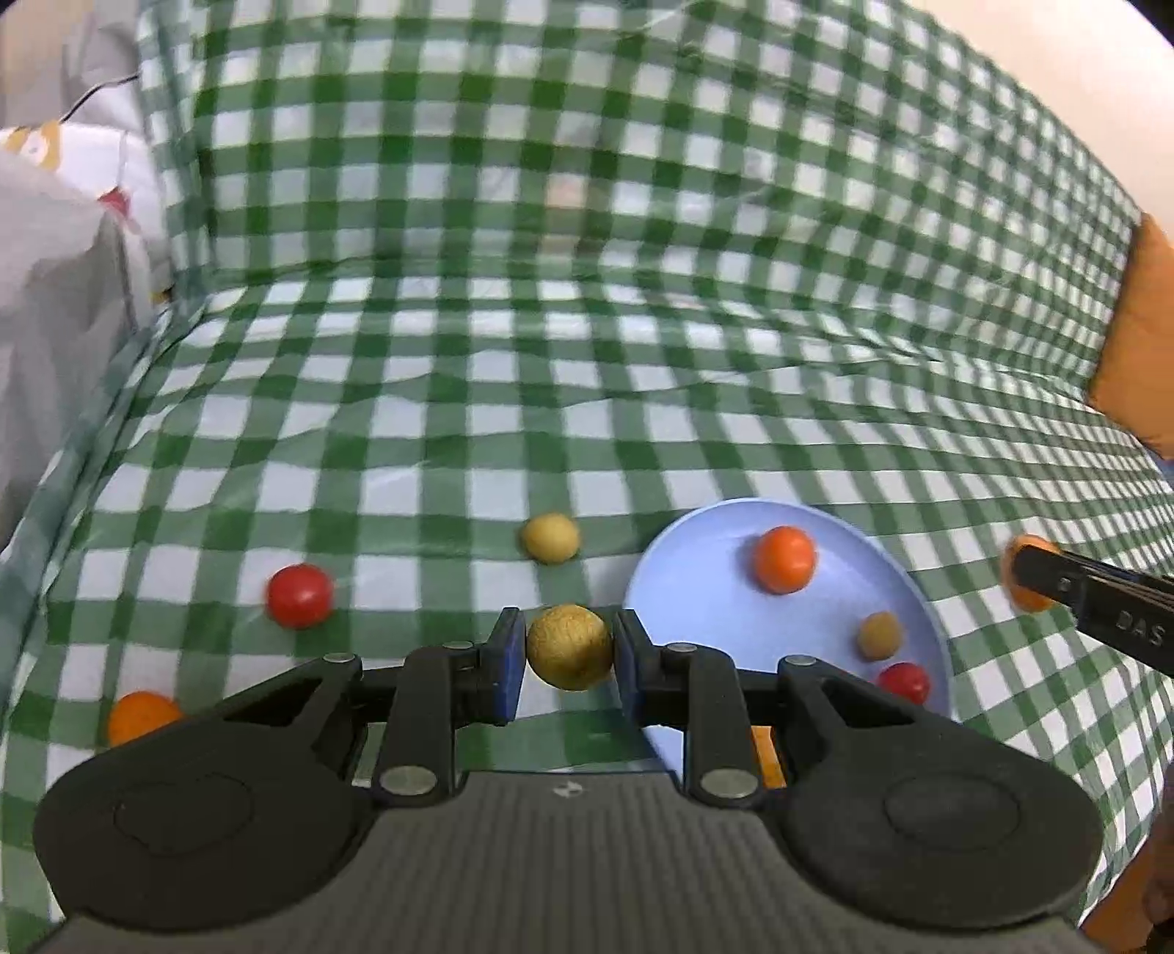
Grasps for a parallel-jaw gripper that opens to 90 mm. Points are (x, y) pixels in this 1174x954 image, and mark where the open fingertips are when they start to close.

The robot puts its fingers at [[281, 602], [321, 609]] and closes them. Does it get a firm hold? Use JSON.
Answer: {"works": false, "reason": "too_narrow"}

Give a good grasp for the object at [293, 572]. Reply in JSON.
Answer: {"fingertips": [[252, 624], [351, 580]]}

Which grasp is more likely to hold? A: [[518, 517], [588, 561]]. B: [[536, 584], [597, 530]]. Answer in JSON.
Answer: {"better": "A", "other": "slips"}

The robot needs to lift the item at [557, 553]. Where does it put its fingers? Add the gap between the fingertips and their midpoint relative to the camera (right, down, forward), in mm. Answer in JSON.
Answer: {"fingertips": [[551, 509], [551, 578]], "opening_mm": 44, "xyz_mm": [-11, 28, 294]}

